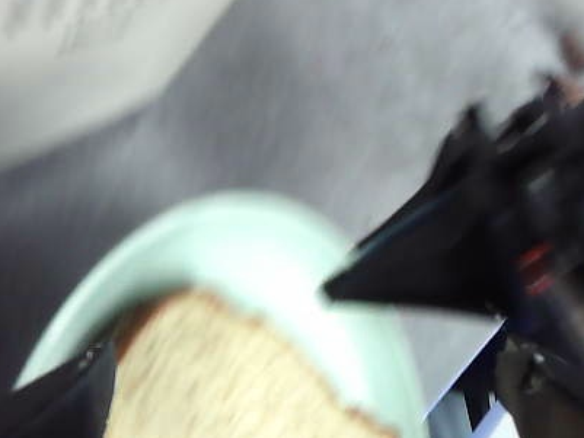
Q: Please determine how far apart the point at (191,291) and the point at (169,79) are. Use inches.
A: 6.4 in
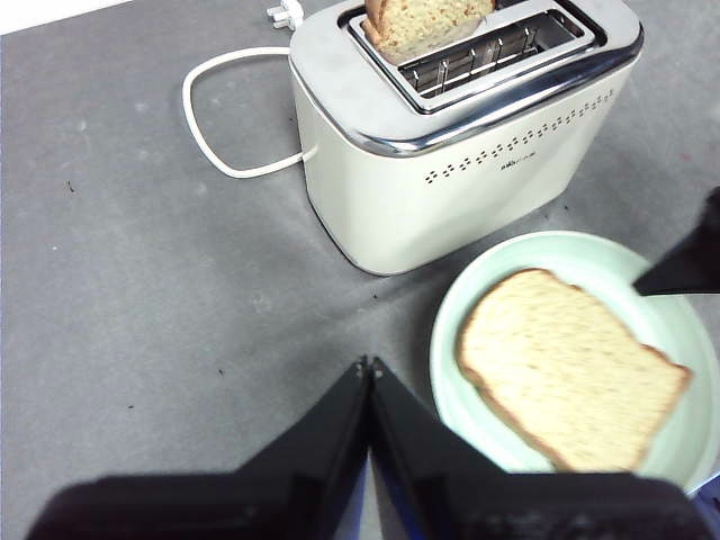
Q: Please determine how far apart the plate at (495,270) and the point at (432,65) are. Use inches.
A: 6.4 in
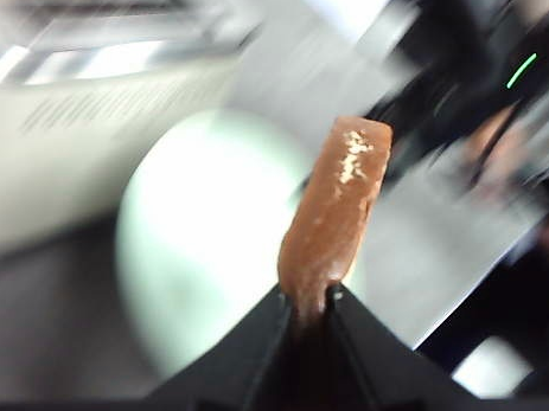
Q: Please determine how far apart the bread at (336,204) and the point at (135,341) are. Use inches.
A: 13.0 in
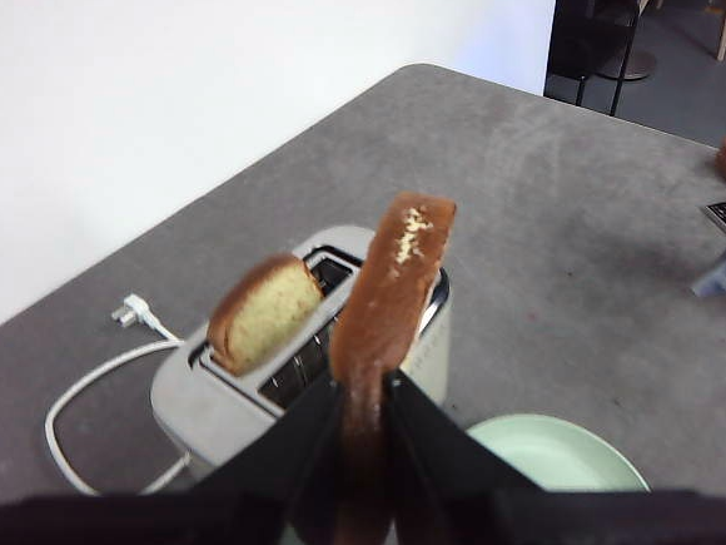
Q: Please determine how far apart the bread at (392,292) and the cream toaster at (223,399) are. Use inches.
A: 13.0 in
